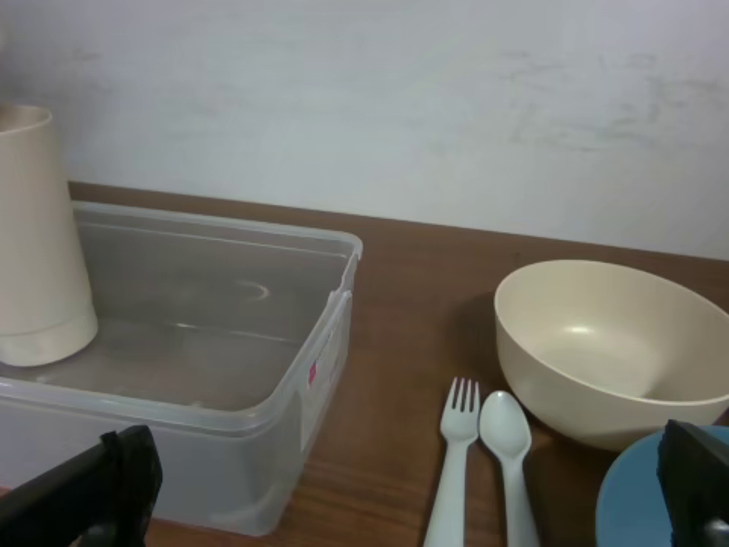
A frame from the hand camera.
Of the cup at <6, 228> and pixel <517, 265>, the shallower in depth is the cup at <6, 228>.
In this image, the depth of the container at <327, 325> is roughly 27 centimeters.
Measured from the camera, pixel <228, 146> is 65 centimeters away.
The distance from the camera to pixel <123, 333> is 42 centimeters.
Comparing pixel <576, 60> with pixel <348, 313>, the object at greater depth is pixel <576, 60>.
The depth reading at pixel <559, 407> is 29 centimeters.
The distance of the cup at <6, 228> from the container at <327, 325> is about 22 centimeters.
